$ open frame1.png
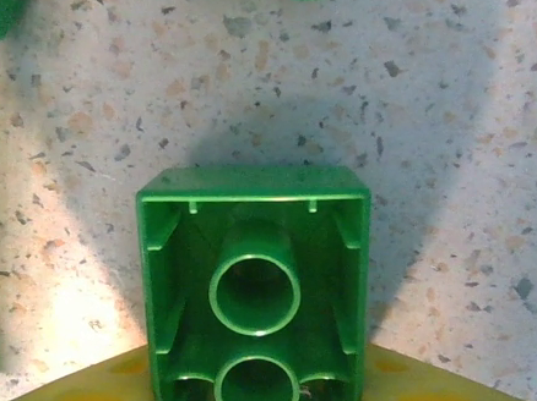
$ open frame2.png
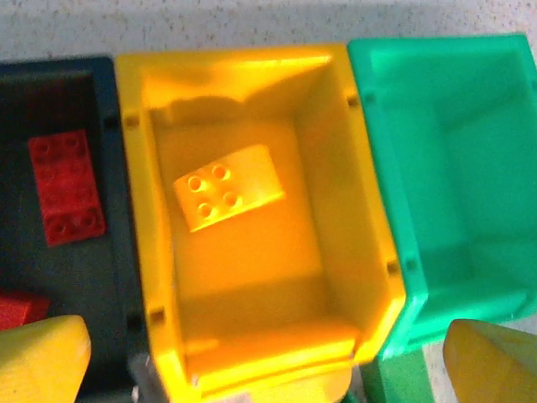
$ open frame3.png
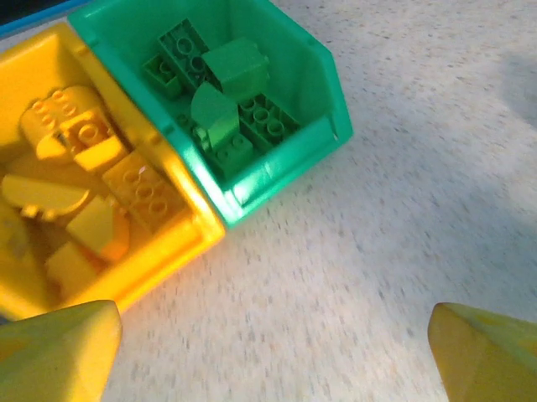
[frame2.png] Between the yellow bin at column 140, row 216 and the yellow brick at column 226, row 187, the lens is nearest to the yellow bin.
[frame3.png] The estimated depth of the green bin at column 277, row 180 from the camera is 0.230 m.
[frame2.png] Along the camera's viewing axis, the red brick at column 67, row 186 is 0.206 m out.
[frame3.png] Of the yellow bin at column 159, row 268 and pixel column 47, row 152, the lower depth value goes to the yellow bin at column 159, row 268.
